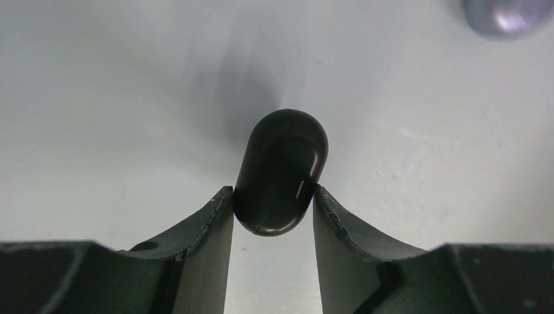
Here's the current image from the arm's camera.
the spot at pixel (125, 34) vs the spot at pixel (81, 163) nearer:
The spot at pixel (125, 34)
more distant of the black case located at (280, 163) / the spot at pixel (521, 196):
The spot at pixel (521, 196)
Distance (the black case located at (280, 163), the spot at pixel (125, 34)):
92 mm
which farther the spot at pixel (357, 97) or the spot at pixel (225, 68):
The spot at pixel (357, 97)
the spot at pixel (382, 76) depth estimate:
162 mm
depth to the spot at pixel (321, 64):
152 mm
